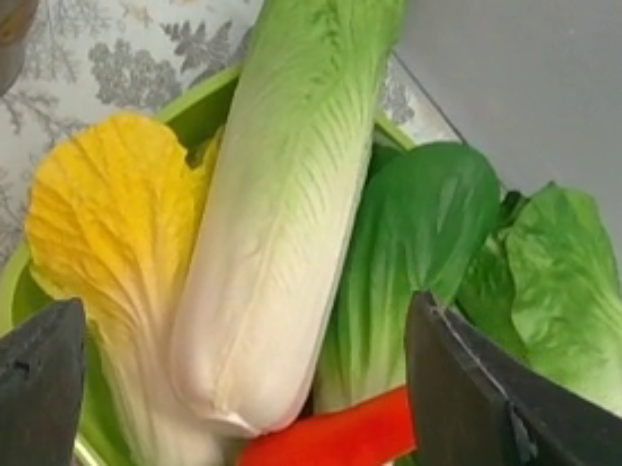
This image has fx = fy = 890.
| further back: the point at (386,332) or the point at (224,37) | point at (224,37) |
| depth order the point at (510,460) vs the point at (147,381) - farther | point at (147,381) |
| distance from the point at (249,86) to the point at (481,273) (mm) | 163 |
| the point at (249,86) depth estimate (mm) | 486 |
| the point at (147,381) to the point at (224,37) straight line (mm) | 281 |
| the point at (616,388) distance from lens (mm) | 507 |
| depth reading for the point at (481,273) (mm) | 492 |
